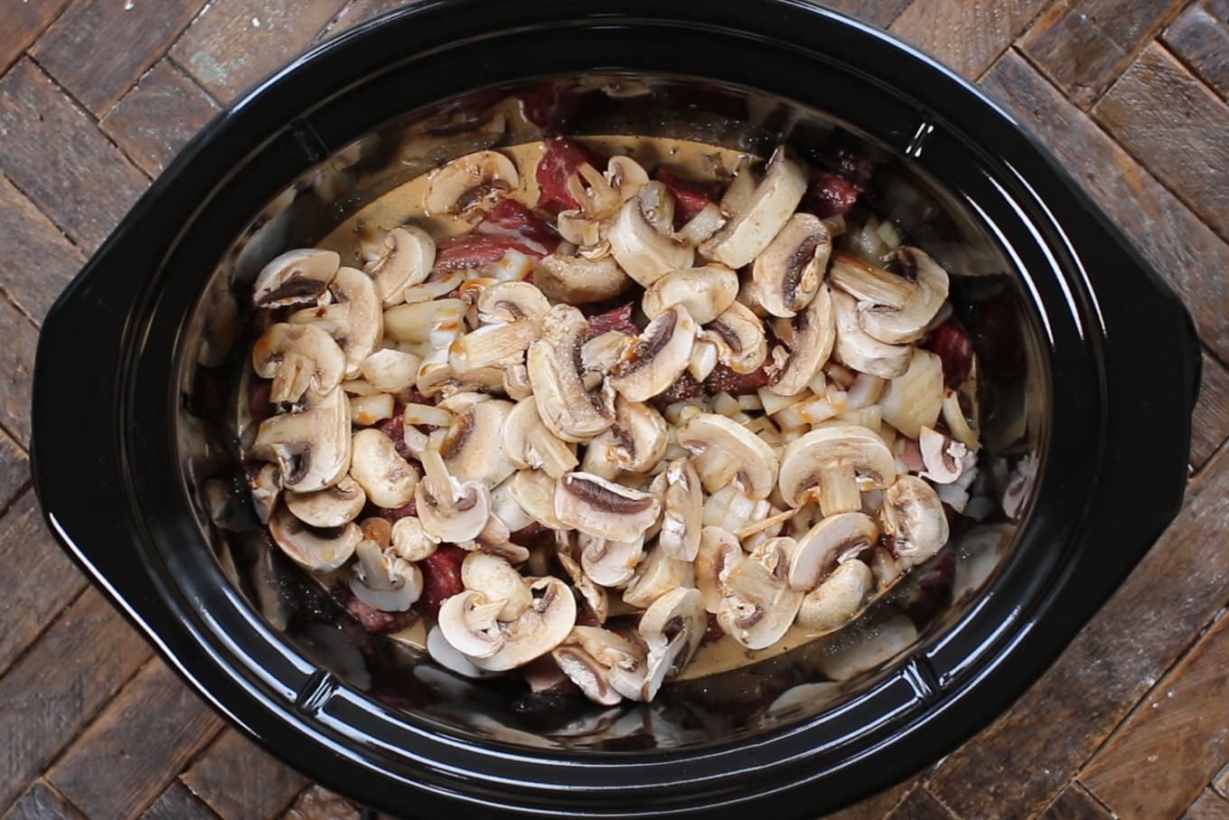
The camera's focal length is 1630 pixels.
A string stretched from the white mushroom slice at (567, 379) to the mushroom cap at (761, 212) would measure 78 millimetres.
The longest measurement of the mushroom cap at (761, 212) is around 40 millimetres.
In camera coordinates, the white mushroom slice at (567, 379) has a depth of 501 millimetres.
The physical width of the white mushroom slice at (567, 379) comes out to 23 millimetres.
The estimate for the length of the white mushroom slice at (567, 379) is 41 millimetres.
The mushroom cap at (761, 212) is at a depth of 498 millimetres.
